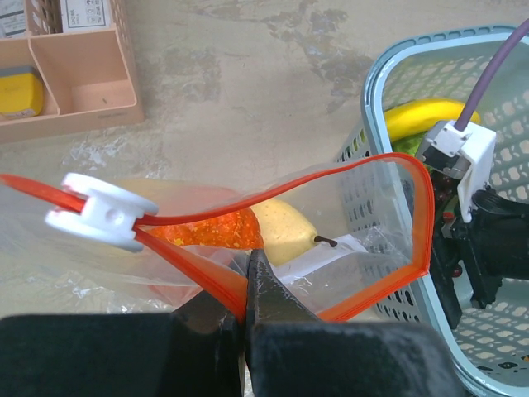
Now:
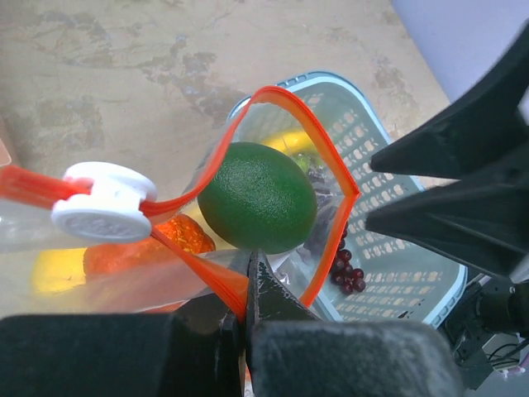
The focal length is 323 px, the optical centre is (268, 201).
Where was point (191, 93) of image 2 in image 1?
[314, 54]
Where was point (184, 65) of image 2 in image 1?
[311, 23]
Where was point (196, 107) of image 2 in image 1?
[317, 69]
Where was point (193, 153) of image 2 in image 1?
[306, 119]
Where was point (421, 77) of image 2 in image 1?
out of view
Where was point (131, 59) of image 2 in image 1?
[258, 12]
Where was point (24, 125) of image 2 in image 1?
[151, 71]
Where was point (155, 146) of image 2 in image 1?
[268, 107]
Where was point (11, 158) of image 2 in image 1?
[137, 101]
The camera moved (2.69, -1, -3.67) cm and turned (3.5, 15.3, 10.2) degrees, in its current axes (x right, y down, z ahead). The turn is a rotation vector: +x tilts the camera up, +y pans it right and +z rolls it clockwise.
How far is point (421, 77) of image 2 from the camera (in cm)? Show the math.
Match in image 1: out of view, so can't triangulate
Estimated depth ≈ 72.5 cm
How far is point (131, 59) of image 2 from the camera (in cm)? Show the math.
Match in image 1: (258, 12)
Lens distortion: small
Corrected for the turn = (258, 12) rotated by (-3.5, -15.3, -10.2) degrees = (138, 40)
Disparity in y = 40 - 59 = -19 px
Pixels from centre = 40 - 201 = -161 px
Depth = (focal length · move down - pixels from centre · move ahead) / disparity = (323 · (-1) - (-161) · (-3.67)) / (-19) = (-323 - 590.87) / (-19) = -913.87 / (-19) = 48.1 cm
